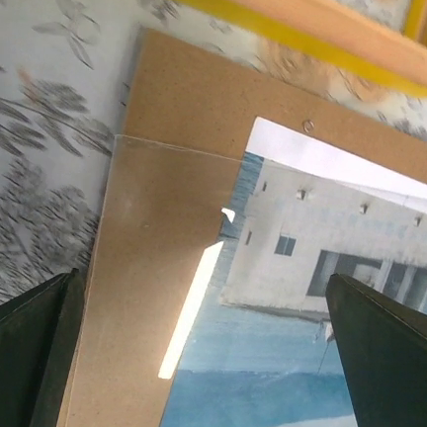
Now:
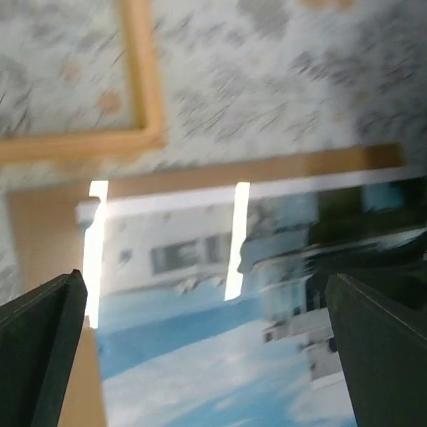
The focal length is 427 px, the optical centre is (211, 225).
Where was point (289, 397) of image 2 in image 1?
out of view
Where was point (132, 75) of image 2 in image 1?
out of view
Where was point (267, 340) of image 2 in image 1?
out of view
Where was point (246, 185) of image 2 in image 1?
out of view
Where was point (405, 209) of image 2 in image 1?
out of view
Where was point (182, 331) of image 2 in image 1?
[301, 395]
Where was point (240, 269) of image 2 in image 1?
hidden
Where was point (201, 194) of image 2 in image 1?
[421, 193]
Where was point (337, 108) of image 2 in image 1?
out of view
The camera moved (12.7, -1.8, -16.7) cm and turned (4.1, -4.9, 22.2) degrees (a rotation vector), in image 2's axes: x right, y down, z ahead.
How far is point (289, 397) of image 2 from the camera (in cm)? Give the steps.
Match in image 1: out of view, so can't triangulate
Depth by eye ~ 43.4 cm
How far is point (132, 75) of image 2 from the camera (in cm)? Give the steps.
Match in image 1: out of view, so can't triangulate
Depth by eye ~ 35.0 cm
